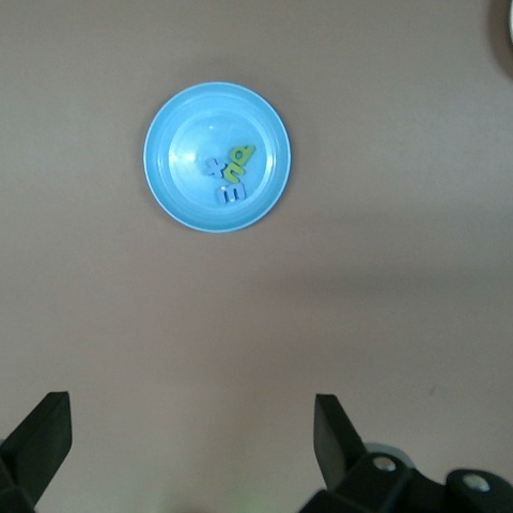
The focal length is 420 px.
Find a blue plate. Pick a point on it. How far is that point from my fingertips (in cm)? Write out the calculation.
Where the fingertips would meet: pixel (192, 417), depth ≈ 16.4 cm
Blue plate: pixel (217, 156), depth ≈ 57.9 cm
Forward = object depth - fingertip depth = 57.9 - 16.4 = 41.5 cm
Right of the fingertips ≈ 0.9 cm
Down from the fingertips ≈ -20.8 cm
Total distance = sqrt(forward^2 + right^2 + down^2) = sqrt(41.5^2 + 0.9^2 + (-20.8)^2) = 46.4 cm
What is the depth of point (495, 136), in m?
0.58
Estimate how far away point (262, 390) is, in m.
0.65
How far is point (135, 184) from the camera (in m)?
0.59
